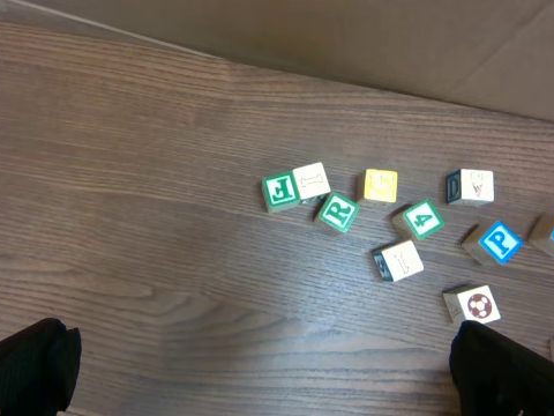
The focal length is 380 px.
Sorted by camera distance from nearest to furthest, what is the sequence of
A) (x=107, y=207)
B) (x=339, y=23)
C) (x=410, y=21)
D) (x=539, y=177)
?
(x=410, y=21)
(x=339, y=23)
(x=107, y=207)
(x=539, y=177)

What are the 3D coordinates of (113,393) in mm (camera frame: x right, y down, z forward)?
(-154, 175, 341)

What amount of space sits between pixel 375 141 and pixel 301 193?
4.33 inches

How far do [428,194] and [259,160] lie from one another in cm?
17.9

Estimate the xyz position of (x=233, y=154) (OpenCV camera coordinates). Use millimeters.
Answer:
(-46, -56, 393)

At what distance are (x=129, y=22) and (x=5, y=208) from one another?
0.24m

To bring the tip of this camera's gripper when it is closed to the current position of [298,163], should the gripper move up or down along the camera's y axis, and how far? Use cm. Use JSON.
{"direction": "up", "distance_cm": 8.0}

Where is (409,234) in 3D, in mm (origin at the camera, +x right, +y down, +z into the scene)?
(125, 25, 366)

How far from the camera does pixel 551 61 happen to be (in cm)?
33.3

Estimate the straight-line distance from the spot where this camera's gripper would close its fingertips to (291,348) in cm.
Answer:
28.3

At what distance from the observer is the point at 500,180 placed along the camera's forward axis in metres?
0.40

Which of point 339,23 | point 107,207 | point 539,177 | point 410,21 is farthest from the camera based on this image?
point 539,177

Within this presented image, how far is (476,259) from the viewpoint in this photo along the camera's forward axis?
0.38 meters

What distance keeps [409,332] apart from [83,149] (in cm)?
37.9

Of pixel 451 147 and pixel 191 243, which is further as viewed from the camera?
pixel 451 147

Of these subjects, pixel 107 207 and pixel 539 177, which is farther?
pixel 539 177

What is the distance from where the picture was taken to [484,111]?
419mm

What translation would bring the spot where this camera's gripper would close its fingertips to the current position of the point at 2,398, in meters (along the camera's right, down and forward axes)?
(-0.048, 0.004, -0.024)

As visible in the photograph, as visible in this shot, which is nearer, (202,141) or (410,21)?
(410,21)

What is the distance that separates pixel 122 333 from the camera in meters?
0.35

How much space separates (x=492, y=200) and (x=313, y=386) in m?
0.24

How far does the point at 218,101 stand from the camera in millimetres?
404

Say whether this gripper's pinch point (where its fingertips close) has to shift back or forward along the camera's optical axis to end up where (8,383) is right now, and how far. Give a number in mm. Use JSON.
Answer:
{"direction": "back", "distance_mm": 23}

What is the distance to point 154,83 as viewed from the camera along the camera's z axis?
0.40 meters

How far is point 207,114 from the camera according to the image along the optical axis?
0.40 metres

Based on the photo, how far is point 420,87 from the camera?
0.41 m

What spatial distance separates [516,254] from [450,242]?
66 mm
